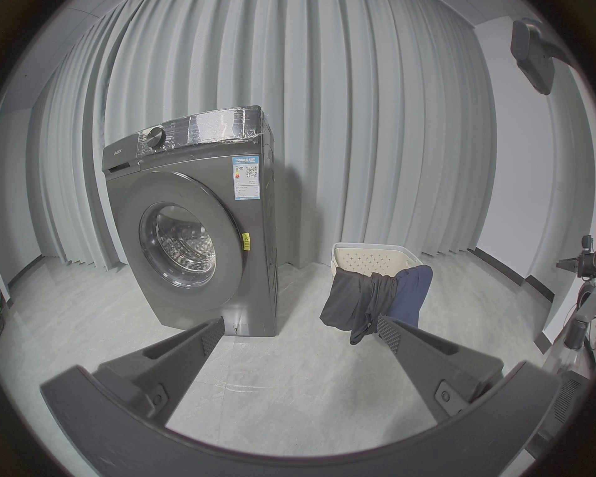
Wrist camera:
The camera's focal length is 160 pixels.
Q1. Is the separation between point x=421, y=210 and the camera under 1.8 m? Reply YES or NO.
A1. YES.

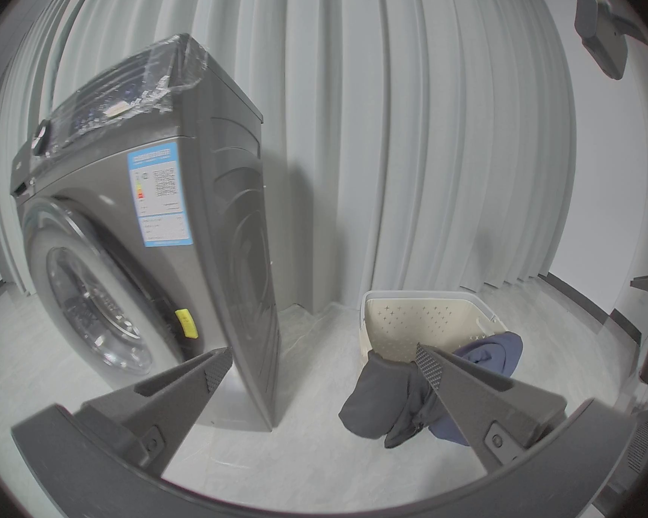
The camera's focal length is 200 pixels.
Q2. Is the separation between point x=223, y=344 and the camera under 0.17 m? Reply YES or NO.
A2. NO.

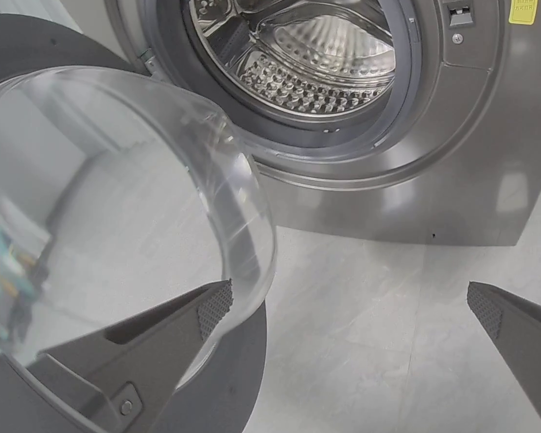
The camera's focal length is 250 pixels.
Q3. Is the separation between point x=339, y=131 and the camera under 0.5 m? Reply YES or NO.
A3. YES.

